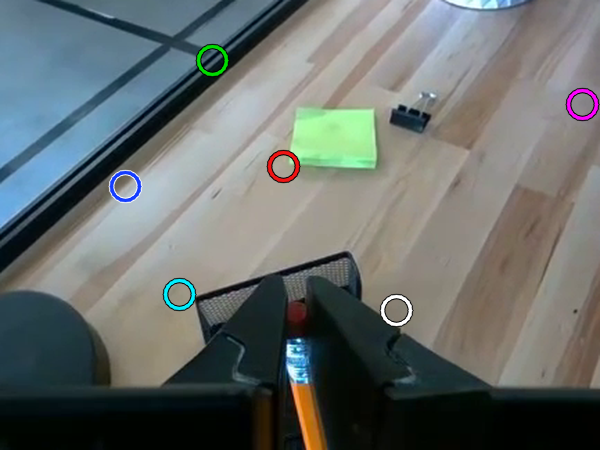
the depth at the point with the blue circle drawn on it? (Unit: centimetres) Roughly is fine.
Around 41 centimetres.
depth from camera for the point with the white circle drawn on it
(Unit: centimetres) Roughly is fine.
Around 32 centimetres.
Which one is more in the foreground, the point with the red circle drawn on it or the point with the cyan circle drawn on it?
The point with the cyan circle drawn on it.
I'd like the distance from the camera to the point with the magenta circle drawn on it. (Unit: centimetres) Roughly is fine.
Around 43 centimetres.
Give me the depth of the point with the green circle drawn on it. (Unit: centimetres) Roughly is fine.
Around 49 centimetres.
